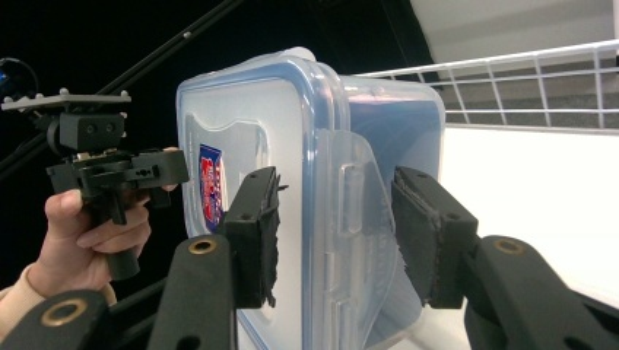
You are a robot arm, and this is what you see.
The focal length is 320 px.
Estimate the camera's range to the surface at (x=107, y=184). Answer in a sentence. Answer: Relative to the camera, the surface at (x=107, y=184) sits at a depth of 228 mm.
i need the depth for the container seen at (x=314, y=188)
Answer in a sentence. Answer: The container seen at (x=314, y=188) appears at a camera distance of 89 mm.
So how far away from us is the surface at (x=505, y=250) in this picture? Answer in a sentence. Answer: The depth of the surface at (x=505, y=250) is 64 mm.
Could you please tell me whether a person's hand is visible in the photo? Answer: Yes, a hand is visible on the left side, holding a black device.
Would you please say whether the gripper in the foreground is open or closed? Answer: Open, with its jaws apart
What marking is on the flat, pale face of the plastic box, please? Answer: A red and blue label
